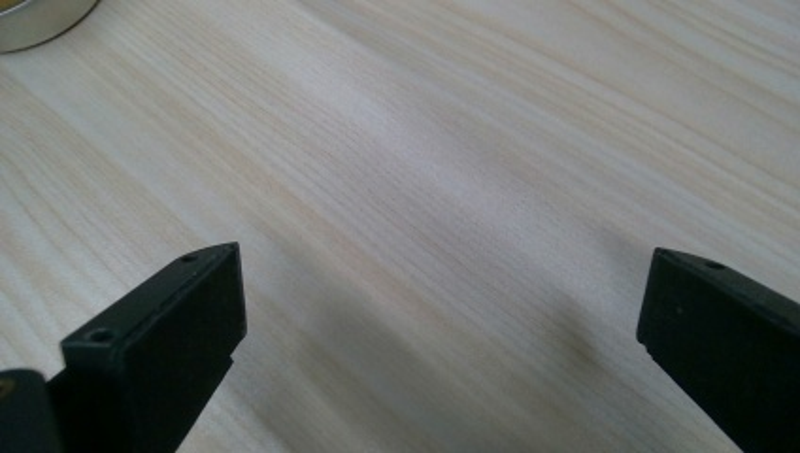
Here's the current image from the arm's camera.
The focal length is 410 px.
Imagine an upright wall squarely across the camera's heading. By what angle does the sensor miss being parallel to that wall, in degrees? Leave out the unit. 72
